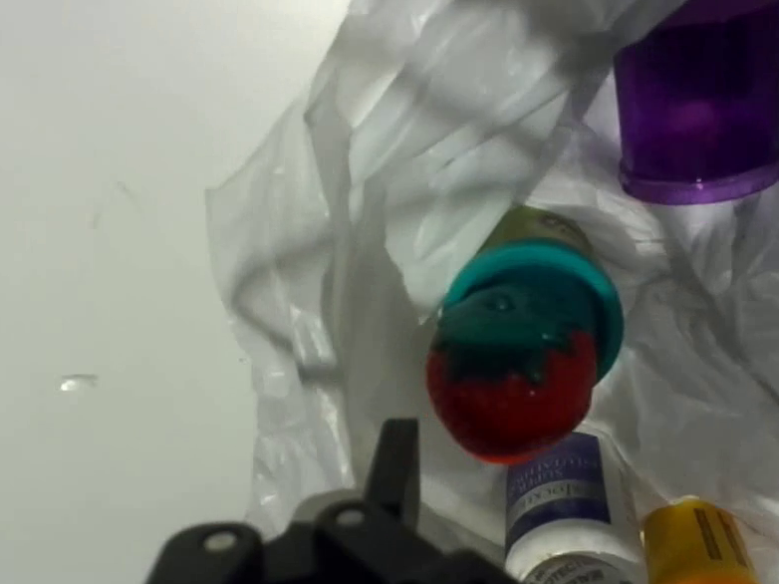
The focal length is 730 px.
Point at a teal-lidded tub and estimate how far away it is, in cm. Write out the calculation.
Position in the image: (605, 302)
Edges: (445, 296), (599, 380)
Apparent size = sqrt((599 - 445)**2 + (380 - 296)**2) = 175 px
True size ~ 4.7 cm
Distance from the camera = focal length * true size / apparent size = 730 * 4.7 / 175 = 19.6 cm
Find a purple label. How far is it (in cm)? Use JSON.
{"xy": [565, 501], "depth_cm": 23.7}
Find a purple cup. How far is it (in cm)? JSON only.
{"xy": [700, 111], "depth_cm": 18.7}
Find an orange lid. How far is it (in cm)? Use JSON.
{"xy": [700, 546], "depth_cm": 26.4}
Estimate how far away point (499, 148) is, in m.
0.185
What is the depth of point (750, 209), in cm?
22.0
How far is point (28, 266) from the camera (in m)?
0.267
